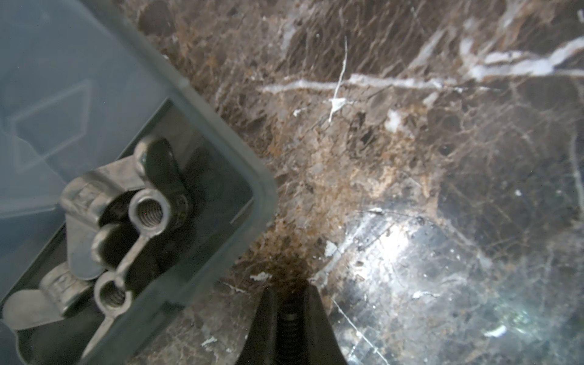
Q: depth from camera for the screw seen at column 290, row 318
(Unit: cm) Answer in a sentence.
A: Looking through the camera, the screw seen at column 290, row 318 is about 8.4 cm away.
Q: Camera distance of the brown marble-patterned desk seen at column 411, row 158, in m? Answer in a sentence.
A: Relative to the camera, the brown marble-patterned desk seen at column 411, row 158 sits at a depth of 0.093 m.
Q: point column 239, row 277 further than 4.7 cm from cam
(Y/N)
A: Y
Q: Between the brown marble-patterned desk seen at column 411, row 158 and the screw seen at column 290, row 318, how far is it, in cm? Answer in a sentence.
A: Between the screw seen at column 290, row 318 and the brown marble-patterned desk seen at column 411, row 158, the distance is 8.3 cm.
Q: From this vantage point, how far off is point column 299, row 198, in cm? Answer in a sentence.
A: The depth of point column 299, row 198 is 9.6 cm.
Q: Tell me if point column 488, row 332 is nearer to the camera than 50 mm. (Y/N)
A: N
